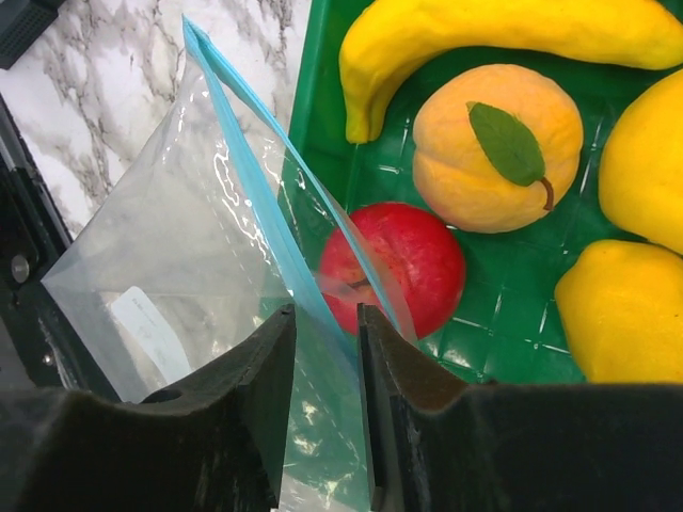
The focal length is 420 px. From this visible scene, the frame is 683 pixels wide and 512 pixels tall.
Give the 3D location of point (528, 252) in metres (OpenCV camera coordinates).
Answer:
(0.103, -0.004, 0.234)

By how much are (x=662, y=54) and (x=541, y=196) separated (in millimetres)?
73

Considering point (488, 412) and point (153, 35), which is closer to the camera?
point (488, 412)

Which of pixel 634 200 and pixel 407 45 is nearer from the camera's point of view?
pixel 634 200

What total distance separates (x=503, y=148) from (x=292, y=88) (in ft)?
0.602

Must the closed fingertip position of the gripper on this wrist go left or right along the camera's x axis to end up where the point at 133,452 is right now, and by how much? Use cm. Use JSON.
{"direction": "left", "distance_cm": 1.7}

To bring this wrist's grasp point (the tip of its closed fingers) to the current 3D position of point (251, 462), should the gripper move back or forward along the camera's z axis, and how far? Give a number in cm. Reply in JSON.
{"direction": "back", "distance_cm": 6.6}

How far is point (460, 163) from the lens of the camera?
0.177m

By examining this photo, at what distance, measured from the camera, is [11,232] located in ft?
1.447

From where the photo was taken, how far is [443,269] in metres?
0.195

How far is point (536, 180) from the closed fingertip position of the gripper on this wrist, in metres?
0.102

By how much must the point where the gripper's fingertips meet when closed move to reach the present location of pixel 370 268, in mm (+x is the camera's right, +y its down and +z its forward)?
(17, -16, 24)

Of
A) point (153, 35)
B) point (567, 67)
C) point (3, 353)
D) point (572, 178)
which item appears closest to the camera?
point (572, 178)

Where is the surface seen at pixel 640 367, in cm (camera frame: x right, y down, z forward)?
(11.7, 4.3, 16.4)

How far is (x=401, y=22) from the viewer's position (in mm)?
190

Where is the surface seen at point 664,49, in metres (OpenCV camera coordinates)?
(0.129, -0.085, 0.168)

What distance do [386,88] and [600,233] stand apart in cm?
13.9

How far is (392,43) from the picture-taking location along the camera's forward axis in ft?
0.647

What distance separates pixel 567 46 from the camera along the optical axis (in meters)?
0.175

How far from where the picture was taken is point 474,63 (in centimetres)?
24.0

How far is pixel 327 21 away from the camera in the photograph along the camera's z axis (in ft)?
0.702

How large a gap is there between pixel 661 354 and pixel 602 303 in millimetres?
27

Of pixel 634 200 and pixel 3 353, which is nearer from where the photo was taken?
pixel 634 200

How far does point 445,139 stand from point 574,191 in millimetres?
92

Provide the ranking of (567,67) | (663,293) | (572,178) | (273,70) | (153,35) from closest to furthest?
1. (663,293)
2. (572,178)
3. (567,67)
4. (273,70)
5. (153,35)

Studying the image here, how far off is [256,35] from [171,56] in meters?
0.086

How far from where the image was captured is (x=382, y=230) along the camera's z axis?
0.201 metres
